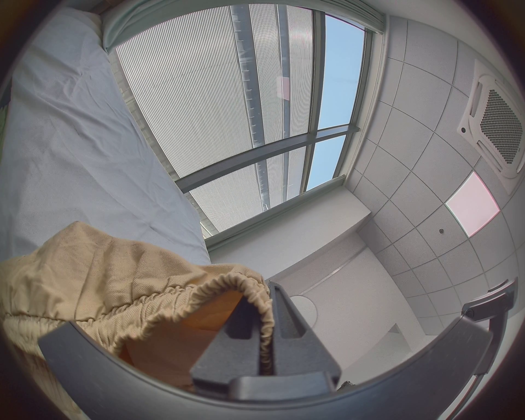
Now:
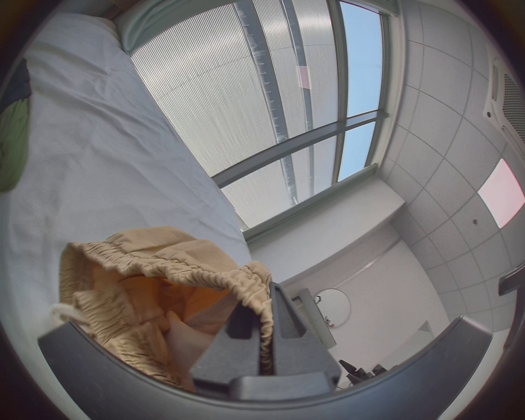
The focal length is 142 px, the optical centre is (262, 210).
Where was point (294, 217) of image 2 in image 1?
[260, 224]
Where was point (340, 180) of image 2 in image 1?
[308, 189]
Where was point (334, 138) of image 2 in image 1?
[303, 148]
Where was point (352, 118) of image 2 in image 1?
[322, 130]
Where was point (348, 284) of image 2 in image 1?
[315, 291]
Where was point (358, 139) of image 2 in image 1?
[328, 151]
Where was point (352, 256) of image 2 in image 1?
[319, 263]
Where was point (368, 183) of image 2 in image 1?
[336, 193]
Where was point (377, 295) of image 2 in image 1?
[344, 301]
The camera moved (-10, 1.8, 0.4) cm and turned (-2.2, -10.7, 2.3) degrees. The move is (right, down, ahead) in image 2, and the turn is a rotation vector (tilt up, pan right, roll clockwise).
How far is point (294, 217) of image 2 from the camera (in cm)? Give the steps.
Same point in image 1: (260, 224)
Lens distortion: small
Corrected for the turn = (260, 224) rotated by (2.2, 10.7, -2.3) degrees = (287, 218)
Shift in x = 287 − 294 = -7 px, too small to triangulate
Depth ≈ 217.3 cm
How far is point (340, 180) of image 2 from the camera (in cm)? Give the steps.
Same point in image 1: (308, 189)
Lens distortion: too large to triangulate
Depth ≈ 225.8 cm
